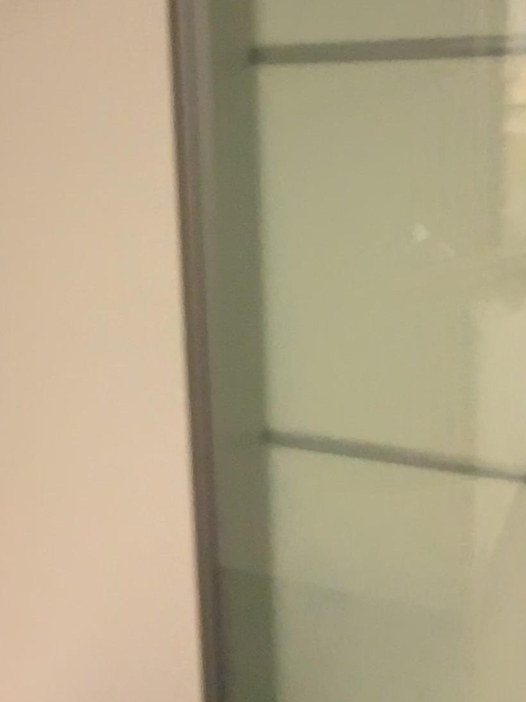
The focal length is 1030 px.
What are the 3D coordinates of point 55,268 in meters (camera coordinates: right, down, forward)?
(-0.18, -0.07, 0.88)

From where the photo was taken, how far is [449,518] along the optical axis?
0.94 m

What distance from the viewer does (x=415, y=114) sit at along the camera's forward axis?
0.84 m

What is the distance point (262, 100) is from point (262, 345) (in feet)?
0.69

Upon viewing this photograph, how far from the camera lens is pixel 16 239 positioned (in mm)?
888

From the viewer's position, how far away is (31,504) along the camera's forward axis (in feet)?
3.18

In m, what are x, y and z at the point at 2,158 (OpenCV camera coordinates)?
(-0.23, -0.17, 0.87)

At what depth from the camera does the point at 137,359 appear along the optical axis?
88 cm

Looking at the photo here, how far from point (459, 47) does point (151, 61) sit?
0.24 m

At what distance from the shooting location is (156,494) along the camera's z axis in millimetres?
912

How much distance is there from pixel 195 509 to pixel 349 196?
30 cm

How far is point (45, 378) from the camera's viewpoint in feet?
3.02

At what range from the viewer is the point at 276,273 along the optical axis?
877 millimetres

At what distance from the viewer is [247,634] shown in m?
0.99

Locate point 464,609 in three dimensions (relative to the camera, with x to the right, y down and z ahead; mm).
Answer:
(177, 227, 958)
